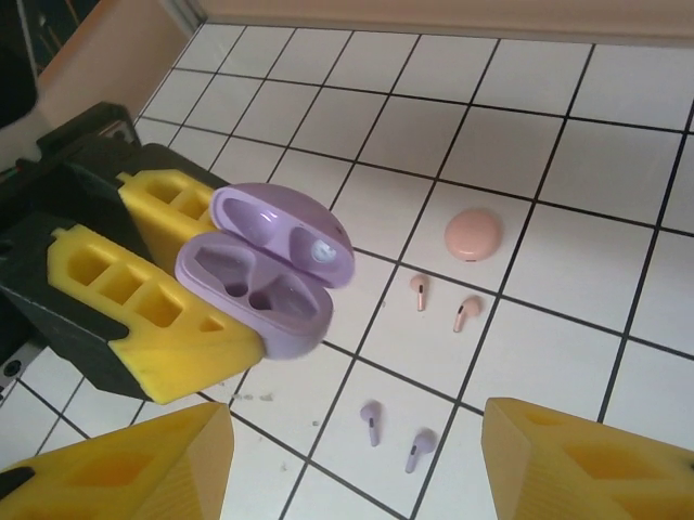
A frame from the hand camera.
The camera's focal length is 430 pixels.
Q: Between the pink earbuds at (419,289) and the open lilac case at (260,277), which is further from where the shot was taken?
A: the pink earbuds
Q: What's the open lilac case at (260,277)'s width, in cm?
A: about 4.2cm
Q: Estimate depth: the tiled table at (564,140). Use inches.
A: about 16.4in
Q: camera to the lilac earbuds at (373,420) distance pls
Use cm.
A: about 36.4cm
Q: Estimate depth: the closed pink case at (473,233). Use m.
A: about 0.391m
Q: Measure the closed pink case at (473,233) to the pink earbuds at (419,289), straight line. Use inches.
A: about 2.8in
